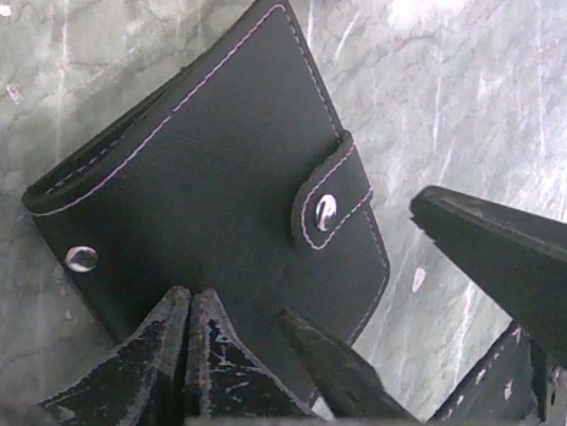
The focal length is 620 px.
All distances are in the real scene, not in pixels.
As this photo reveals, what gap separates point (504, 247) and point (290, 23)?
7.3cm

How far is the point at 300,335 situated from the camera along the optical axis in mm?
144

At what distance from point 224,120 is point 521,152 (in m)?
0.204

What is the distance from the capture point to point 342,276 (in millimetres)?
184

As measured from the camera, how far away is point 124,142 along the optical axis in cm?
12.5

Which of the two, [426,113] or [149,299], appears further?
[426,113]

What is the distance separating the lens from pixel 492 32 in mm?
261

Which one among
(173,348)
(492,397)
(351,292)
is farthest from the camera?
(492,397)

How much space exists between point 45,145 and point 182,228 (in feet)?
0.113

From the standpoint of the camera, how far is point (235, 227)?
149mm

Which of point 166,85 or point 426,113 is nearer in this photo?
point 166,85

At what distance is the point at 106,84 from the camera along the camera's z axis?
13.2cm

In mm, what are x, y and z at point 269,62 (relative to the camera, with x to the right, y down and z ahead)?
(-4, -36, 150)

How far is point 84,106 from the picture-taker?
5.07 inches

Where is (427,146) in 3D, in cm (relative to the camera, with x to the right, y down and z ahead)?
(5.3, -2.4, 23.8)

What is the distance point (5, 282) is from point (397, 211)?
14.6cm

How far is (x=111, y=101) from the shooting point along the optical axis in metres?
0.133

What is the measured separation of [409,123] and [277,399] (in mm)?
160

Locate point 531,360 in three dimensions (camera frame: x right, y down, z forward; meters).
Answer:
(0.138, 0.083, 0.362)

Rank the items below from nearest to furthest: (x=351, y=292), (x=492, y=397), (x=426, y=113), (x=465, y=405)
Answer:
(x=351, y=292) < (x=426, y=113) < (x=465, y=405) < (x=492, y=397)

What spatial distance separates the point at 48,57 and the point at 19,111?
1.3 cm

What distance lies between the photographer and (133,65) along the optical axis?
13.6 cm

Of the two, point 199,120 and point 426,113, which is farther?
point 426,113
